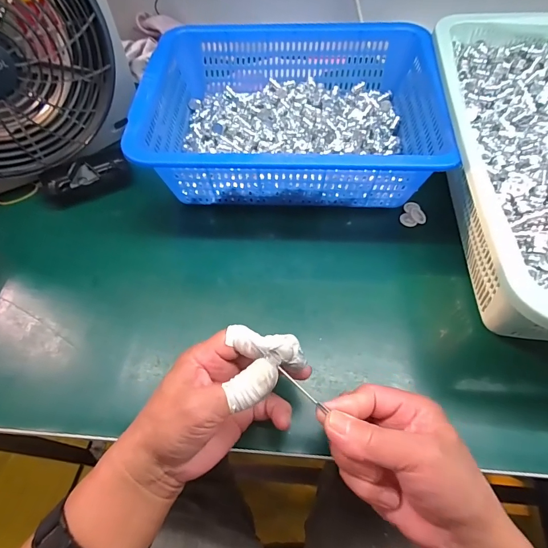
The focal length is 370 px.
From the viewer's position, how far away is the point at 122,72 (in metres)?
0.461

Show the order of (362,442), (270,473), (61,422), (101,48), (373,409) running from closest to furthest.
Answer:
1. (362,442)
2. (373,409)
3. (61,422)
4. (101,48)
5. (270,473)

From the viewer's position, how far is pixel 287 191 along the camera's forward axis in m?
0.422

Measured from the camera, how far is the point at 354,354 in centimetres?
36.3

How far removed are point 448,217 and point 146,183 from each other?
38.1cm

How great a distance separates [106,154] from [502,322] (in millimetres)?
504

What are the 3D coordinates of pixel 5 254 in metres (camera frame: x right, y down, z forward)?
(-0.316, -0.023, 0.430)

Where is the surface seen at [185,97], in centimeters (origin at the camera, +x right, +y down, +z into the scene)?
(-12.3, -24.6, 51.0)

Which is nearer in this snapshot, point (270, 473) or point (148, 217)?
point (148, 217)

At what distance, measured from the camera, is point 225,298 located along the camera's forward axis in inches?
15.63

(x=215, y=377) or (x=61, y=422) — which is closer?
(x=215, y=377)

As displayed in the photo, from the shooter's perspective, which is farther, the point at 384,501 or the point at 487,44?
the point at 487,44

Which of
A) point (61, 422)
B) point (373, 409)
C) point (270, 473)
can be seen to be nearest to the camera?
point (373, 409)

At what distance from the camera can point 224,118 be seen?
48.6cm

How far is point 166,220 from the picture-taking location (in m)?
0.462

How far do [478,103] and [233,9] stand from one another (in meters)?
0.612

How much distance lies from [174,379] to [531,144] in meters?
0.429

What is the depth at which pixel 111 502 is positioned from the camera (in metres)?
0.249

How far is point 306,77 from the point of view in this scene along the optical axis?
1.714 ft

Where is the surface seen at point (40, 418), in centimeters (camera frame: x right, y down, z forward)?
(-21.5, 13.4, 33.7)

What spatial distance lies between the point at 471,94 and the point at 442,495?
44.7 centimetres

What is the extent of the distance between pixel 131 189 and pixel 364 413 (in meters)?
0.388

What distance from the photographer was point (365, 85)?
52.5cm
